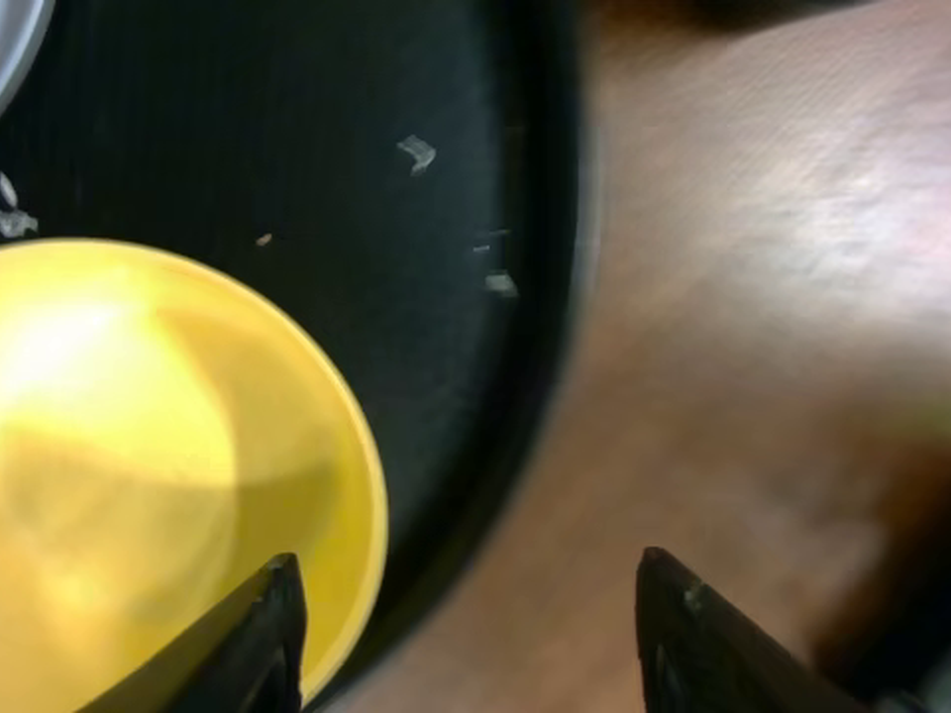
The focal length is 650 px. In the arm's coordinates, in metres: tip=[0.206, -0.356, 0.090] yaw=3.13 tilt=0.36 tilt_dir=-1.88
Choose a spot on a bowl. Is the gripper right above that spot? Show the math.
Bowl: pixel (105, 438)
Where the gripper would land: (436, 435)
Gap right in the picture: about -0.091 m
Gap up in the picture: about 0.001 m
Picture right, in the arm's axes = (cos(yaw), sin(yaw)) = (cos(3.13), sin(3.13)) = (-1.000, 0.012)
Picture up, in the arm's axes = (-sin(yaw), cos(yaw)) = (-0.012, -1.000)
Move = gap right * picture right + gap up * picture up = -0.091 * (-1.000, 0.012) + 0.001 * (-0.012, -1.000) = (0.091, -0.002) m
New position = tip + move = (0.206, -0.356) + (0.091, -0.002) = (0.297, -0.358) m
Distance to move = sqrt(0.091^2 + (-0.002)^2) = 0.091 m
Lined up (within 0.02 m)? 0.091 >= 0.02, so no
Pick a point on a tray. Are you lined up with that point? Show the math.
Tray: pixel (220, 129)
Where the gripper would land: (436, 435)
Gap right in the picture: about -0.057 m
Gap up in the picture: about 0.084 m
Picture right, in the arm's axes = (cos(yaw), sin(yaw)) = (cos(3.13), sin(3.13)) = (-1.000, 0.012)
Picture up, in the arm's axes = (-sin(yaw), cos(yaw)) = (-0.012, -1.000)
Move = gap right * picture right + gap up * picture up = -0.057 * (-1.000, 0.012) + 0.084 * (-0.012, -1.000) = (0.056, -0.085) m
New position = tip + move = (0.206, -0.356) + (0.056, -0.085) = (0.262, -0.441) m
Distance to move = sqrt(0.056^2 + (-0.085)^2) = 0.102 m
Lined up (within 0.02 m)? 0.102 >= 0.02, so no
